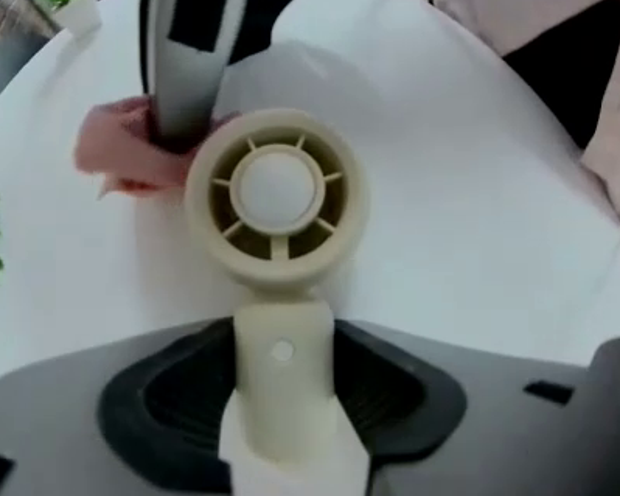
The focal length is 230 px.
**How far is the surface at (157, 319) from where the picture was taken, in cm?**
About 11.3cm.

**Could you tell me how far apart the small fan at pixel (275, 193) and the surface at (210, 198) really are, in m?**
About 0.023m.

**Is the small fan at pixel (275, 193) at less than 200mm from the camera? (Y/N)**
Y.

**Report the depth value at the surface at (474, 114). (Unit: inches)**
About 5.2in.

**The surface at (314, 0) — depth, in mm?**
About 134mm.

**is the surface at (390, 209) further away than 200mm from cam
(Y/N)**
N.

